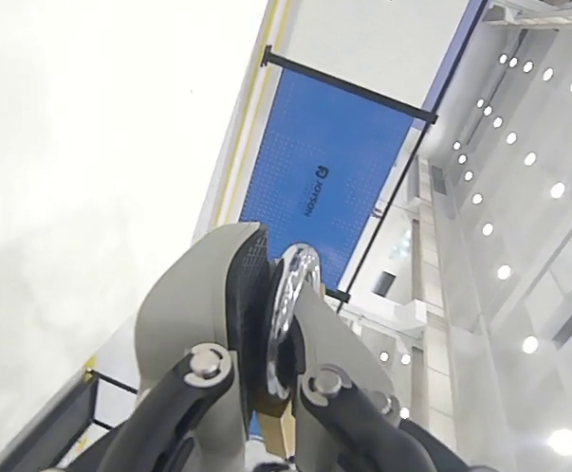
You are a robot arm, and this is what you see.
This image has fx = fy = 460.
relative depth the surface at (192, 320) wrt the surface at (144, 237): -37cm
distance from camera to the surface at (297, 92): 290cm
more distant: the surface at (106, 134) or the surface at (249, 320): the surface at (106, 134)
